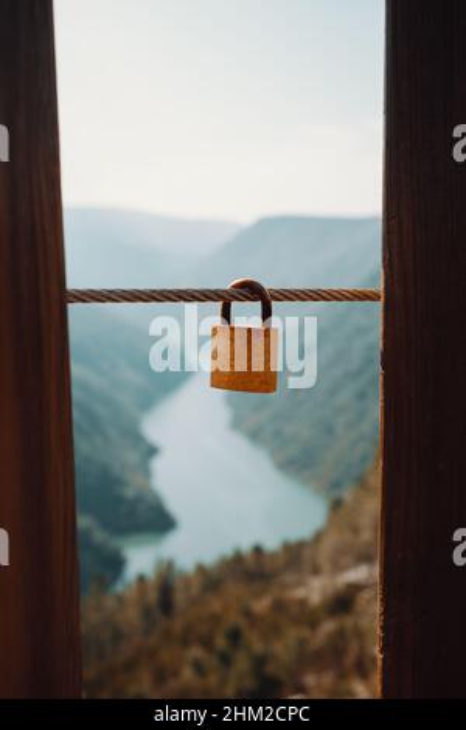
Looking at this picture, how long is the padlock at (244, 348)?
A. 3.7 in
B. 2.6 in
B.
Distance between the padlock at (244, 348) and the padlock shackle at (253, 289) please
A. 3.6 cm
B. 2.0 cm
A.
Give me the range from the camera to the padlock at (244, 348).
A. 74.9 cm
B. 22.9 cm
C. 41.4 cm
A.
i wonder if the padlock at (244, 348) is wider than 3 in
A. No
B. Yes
A.
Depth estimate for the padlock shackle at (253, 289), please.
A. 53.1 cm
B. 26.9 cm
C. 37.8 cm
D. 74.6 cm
D.
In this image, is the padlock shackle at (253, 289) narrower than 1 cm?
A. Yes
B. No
B.
